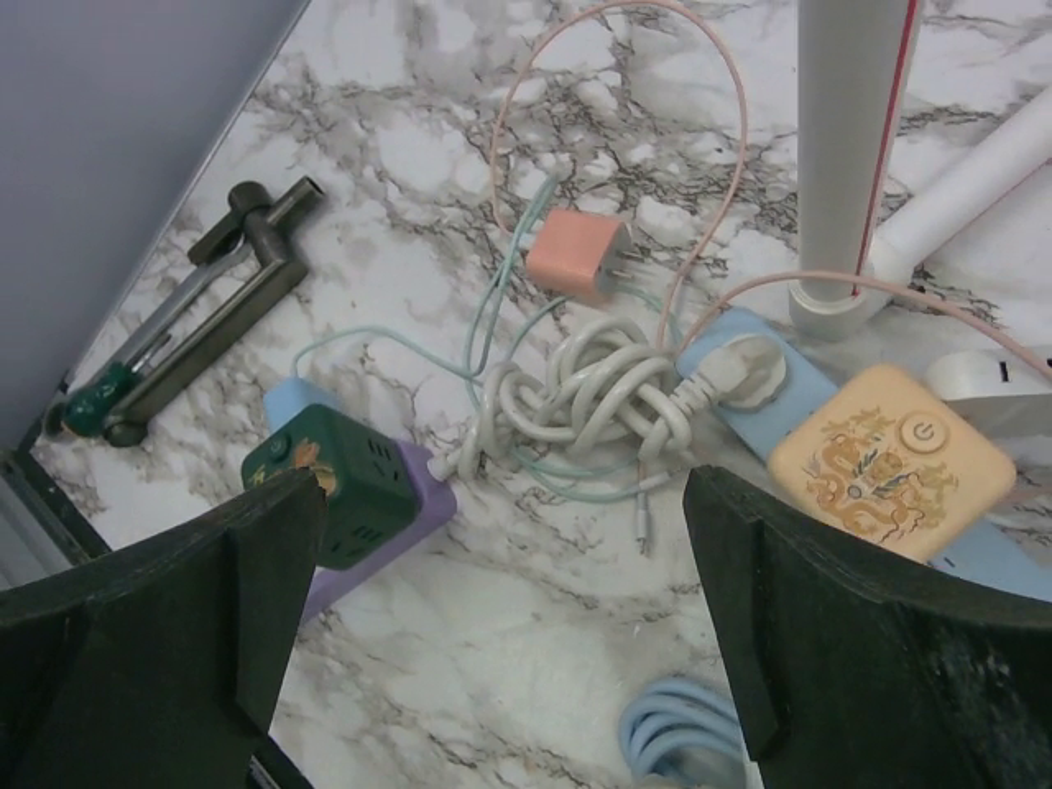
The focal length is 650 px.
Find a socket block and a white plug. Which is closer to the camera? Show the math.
Socket block: pixel (359, 469), depth: about 29.3 cm
White plug: pixel (1003, 395), depth: about 20.3 cm
Compare the depths: 20.3 < 29.3
Closer to the camera: white plug
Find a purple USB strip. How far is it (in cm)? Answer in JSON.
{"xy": [331, 584], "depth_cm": 36.0}
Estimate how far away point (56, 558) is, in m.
0.48
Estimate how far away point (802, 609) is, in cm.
8.8
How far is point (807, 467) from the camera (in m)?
0.21
